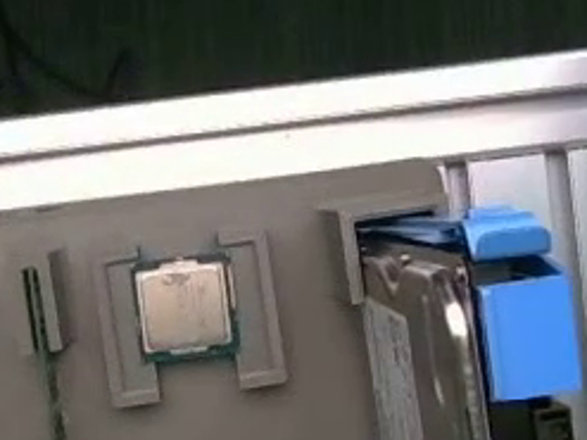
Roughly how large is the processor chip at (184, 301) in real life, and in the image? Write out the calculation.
True size ~ 3.6 cm
Endpoints: (180, 261), (191, 358)
Apparent size = sqrt((191 - 180)**2 + (358 - 261)**2) = 98 px
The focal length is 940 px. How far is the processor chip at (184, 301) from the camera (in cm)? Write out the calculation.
Distance from the camera = focal length * true size / apparent size = 940 * 3.6 / 98 = 34.5 cm
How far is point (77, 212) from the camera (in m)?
0.36
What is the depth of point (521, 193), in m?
0.37
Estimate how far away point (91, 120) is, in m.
0.36
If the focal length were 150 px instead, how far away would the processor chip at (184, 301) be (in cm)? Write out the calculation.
Distance from the camera = focal length * true size / apparent size = 150 * 3.6 / 98 = 5.5 cm
